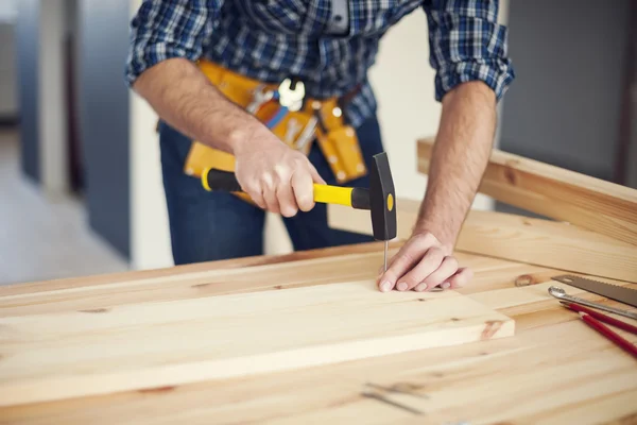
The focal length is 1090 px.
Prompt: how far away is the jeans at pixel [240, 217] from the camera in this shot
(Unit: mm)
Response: Roughly 1951 mm.

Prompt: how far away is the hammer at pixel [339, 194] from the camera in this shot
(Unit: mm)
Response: Roughly 1485 mm.

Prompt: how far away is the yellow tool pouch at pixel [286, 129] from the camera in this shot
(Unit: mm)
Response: Roughly 1937 mm.

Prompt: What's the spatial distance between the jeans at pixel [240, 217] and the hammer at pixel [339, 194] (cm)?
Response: 49.6 cm or so.

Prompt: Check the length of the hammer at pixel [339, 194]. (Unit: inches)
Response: Around 10.3 in long.

